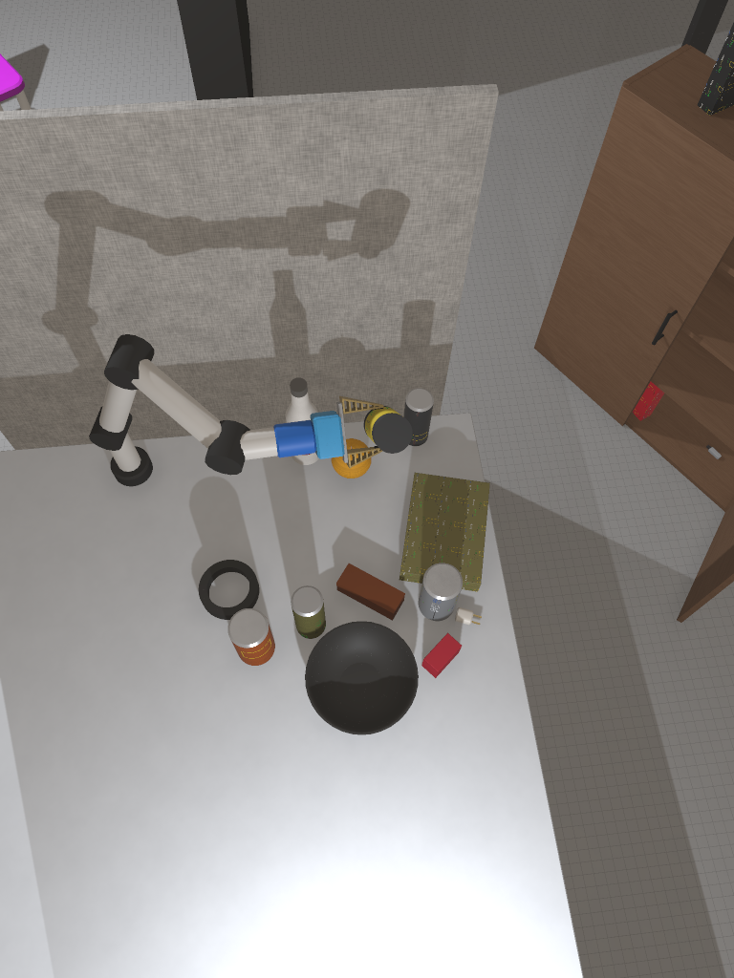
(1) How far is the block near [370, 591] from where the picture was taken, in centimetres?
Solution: 135 cm, roughly.
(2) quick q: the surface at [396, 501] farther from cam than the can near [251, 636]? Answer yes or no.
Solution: Yes.
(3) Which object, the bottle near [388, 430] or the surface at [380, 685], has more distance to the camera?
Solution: The surface at [380, 685] is deeper.
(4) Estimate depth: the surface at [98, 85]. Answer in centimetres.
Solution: Roughly 298 cm.
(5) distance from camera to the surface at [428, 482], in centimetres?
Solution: About 145 cm.
